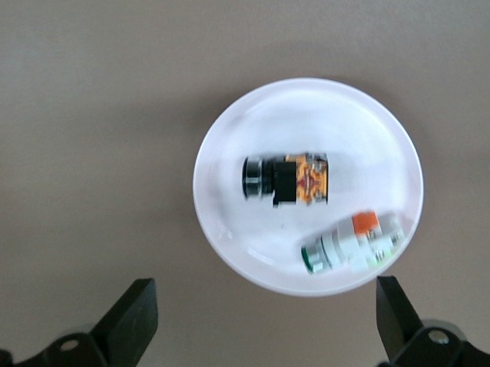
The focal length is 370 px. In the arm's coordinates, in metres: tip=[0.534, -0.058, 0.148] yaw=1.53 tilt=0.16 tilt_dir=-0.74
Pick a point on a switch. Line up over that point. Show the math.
Switch: at (286, 180)
Where the gripper would land: (291, 186)
Gap right in the picture ~ -0.004 m
Gap up in the picture ~ 0.004 m
Picture right, in the arm's axes = (cos(yaw), sin(yaw)) = (cos(1.53), sin(1.53)) = (0.041, 0.999)
Picture up, in the arm's axes = (-sin(yaw), cos(yaw)) = (-0.999, 0.041)
Move = gap right * picture right + gap up * picture up = -0.004 * (0.041, 0.999) + 0.004 * (-0.999, 0.041) = (-0.004, -0.004) m
New position = tip + move = (0.534, -0.058) + (-0.004, -0.004) = (0.530, -0.062) m
Length of the move = sqrt((-0.004)**2 + (-0.004)**2) = 0.006 m
Already lined up (within 0.02 m)? 0.006 < 0.02, so yes
